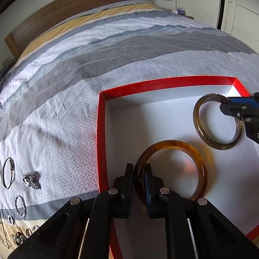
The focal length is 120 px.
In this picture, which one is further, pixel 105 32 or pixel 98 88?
pixel 105 32

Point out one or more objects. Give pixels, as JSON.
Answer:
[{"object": "thin bangle", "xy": [8, 172]}, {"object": "brown bangle", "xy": [205, 137]}, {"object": "orange amber bangle", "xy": [200, 169]}, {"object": "wooden headboard", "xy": [35, 26]}, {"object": "small ring bracelet", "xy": [20, 206]}, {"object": "watch", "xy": [30, 179]}]

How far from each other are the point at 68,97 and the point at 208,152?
0.731 feet

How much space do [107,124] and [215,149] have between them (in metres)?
0.128

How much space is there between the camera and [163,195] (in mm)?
68

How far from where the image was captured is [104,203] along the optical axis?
2.45 inches

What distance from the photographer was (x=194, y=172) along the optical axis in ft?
0.361

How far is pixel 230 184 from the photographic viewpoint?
93 mm

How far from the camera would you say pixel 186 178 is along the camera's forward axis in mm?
109

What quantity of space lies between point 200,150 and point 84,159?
0.133 meters

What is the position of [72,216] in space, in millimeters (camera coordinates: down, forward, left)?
(47, 50, 33)

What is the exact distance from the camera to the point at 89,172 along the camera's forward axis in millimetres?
124

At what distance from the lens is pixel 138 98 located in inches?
5.84

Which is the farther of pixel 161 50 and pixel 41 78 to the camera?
pixel 41 78

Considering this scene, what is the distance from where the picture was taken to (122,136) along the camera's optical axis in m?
0.139

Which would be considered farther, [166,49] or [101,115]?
[166,49]

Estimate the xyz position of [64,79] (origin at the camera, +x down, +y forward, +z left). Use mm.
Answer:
(-107, 220, 139)

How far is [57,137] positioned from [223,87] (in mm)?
257
